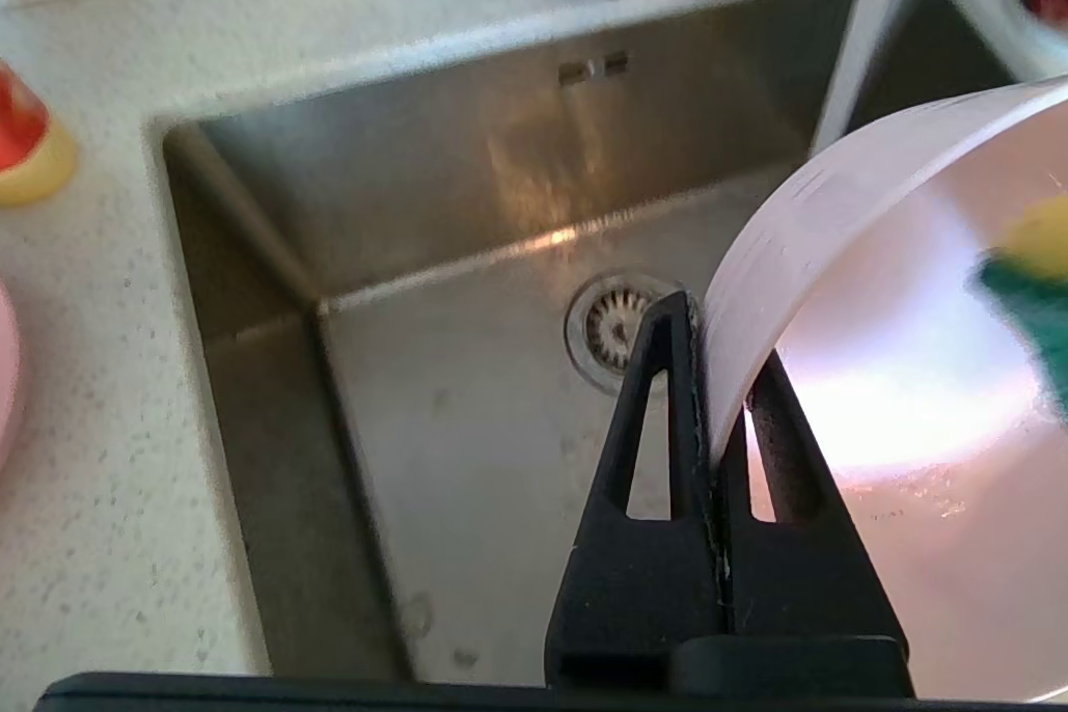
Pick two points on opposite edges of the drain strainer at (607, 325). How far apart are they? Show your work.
Physical span ≈ 10.3 cm
Edges: (579, 371), (640, 273)
Apparent span = √((640 - 579)² + (371 - 273)²) = 115 px
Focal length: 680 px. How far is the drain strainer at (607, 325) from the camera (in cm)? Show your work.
Distance = focal length × physical span / apparent span = 680 × 10.3 / 115 = 60.9 cm
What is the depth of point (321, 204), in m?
0.442
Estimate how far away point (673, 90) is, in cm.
48.3
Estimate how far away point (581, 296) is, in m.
0.577
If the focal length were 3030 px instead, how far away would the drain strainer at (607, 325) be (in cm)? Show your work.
Distance = focal length × physical span / apparent span = 3030 × 10.3 / 115 = 271.4 cm
